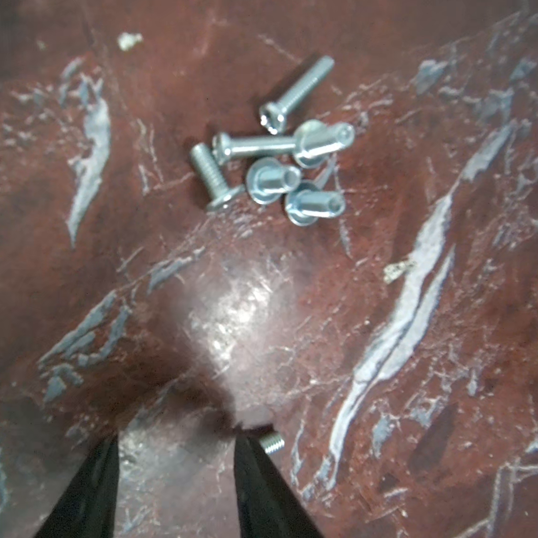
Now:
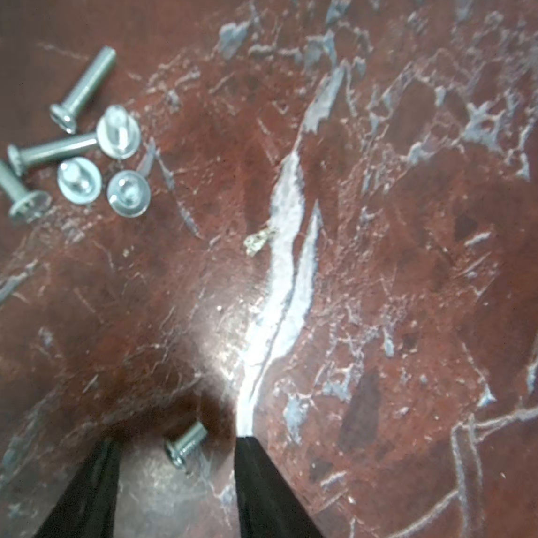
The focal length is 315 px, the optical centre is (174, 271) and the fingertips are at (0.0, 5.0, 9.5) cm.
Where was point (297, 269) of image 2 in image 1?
[420, 303]
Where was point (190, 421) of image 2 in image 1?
[295, 422]
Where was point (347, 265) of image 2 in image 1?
[461, 308]
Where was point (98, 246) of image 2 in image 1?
[261, 245]
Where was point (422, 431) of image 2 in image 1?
[476, 465]
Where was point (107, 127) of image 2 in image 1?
[319, 136]
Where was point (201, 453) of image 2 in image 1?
[296, 452]
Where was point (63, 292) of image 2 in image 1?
[219, 283]
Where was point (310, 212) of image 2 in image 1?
[446, 254]
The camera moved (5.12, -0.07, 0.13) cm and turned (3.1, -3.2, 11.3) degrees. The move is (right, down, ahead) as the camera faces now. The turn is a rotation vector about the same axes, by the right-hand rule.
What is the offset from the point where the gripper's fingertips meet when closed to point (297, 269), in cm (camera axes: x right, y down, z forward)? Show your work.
In image 1: (420, 303)
Lens distortion: small
Corrected for the turn = (420, 303) rotated by (-3.1, 3.2, -11.3) degrees = (454, 269)
Shift in x = 454 - 297 = 157 px
Pixels from centre = 454 - 174 = 280 px
Depth = (focal length × move right - pixels from centre × move ahead) / shift = (315 × 5.12 - 280 × 0.13) / 157 = (1612.8 - 36.4) / 157 = 1576.4 / 157 = 10.0 cm
Right of the camera = (x - centre x) × depth / focal length = (297 - 174) × 10.0 / 315 = 3.9 cm
Down from the camera = (y - centre y) × depth / focal length = (269 - 271) × 10.0 / 315 = -0.1 cm
Offset = (right, down, depth) - fingertips = (3.9, -0.1, 10.0) - (0.0, 5.0, 9.5) = (3.9, -5.1, 0.5) cm
Between the fingers? no
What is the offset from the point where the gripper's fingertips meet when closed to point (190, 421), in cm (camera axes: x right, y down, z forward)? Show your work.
In image 1: (295, 422)
Lens distortion: small
Corrected for the turn = (295, 422) rotated by (-3.1, 3.2, -11.3) degrees = (350, 418)
Shift in x = 350 - 190 = 160 px
Pixels from centre = 350 - 174 = 176 px
Depth = (focal length × move right - pixels from centre × move ahead) / shift = (315 × 5.12 - 176 × 0.13) / 160 = (1612.8 - 22.88) / 160 = 1589.92 / 160 = 9.9 cm
Right of the camera ≈ 0.5 cm
Down from the camera ≈ 4.4 cm
Offset = (right, down, depth) - fingertips = (0.5, 4.4, 9.9) - (0.0, 5.0, 9.5) = (0.5, -0.6, 0.4) cm
Between the fingers? maybe
